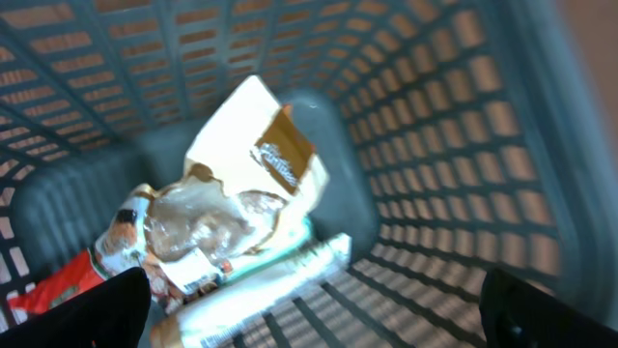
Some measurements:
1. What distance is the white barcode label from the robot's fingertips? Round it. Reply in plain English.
Straight-line range from the fingertips to the white barcode label: 9 inches.
